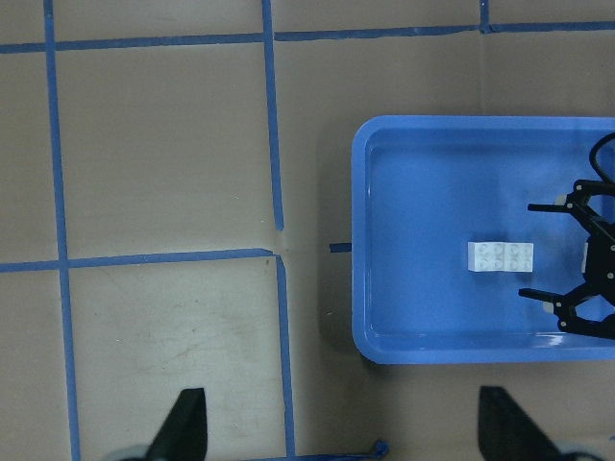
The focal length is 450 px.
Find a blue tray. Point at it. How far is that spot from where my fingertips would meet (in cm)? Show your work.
Where the fingertips would meet: at (344, 392), depth ≈ 16.0 cm
Blue tray: at (443, 182), depth ≈ 50.7 cm
Forward = object depth - fingertip depth = 50.7 - 16.0 = 34.7 cm
Right of the fingertips ≈ 13.9 cm
Down from the fingertips ≈ -11.4 cm
Straight-line distance = sqrt(forward^2 + right^2 + down^2) = sqrt(34.7^2 + 13.9^2 + (-11.4)^2) = 39.1 cm
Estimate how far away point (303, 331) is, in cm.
50.5
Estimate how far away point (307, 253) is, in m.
0.50
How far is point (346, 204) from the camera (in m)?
0.50
